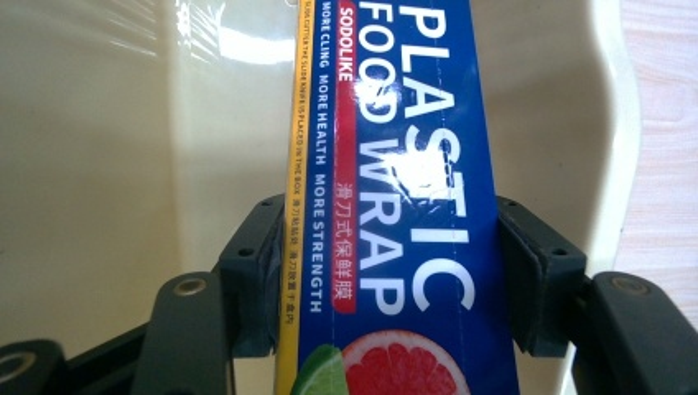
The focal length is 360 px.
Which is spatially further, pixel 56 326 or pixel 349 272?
pixel 56 326

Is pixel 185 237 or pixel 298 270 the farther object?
pixel 185 237

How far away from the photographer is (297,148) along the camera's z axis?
87mm

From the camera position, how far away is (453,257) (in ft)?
0.273

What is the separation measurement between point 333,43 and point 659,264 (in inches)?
13.93

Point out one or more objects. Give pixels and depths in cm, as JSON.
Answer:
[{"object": "plastic food wrap box", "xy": [395, 204], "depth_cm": 8.5}]

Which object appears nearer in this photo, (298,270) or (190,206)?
(298,270)

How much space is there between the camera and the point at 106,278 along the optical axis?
0.141 m

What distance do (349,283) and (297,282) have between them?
12mm

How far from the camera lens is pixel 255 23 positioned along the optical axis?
202 mm

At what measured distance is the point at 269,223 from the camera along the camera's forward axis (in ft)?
0.272

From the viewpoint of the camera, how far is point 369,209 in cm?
8.4

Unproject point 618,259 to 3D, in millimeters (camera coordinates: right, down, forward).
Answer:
(224, 52, 293)

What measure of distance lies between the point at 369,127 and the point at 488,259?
4.3 cm

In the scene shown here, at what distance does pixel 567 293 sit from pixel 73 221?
146 mm

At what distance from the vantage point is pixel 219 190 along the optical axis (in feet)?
0.725

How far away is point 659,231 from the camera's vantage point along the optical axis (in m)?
0.292

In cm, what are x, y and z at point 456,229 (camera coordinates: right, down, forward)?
(2.6, 0.8, 8.5)
